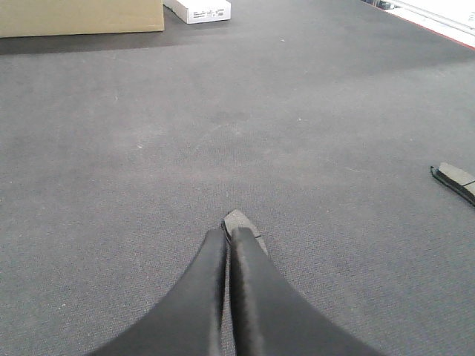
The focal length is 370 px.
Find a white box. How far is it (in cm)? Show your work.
Pixel: (194, 11)
Edge pixels: (174, 11), (230, 11)
Size in pixels = 230 - 174 = 56 px
True size ~ 17.3 cm
Depth = focal length * true size / size in pixels = 370 * 17.3 / 56 = 114.3 cm
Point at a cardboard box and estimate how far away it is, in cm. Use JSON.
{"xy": [24, 18], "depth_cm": 89.8}
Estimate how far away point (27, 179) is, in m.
0.489
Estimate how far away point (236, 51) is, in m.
0.900
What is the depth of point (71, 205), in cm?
45.1
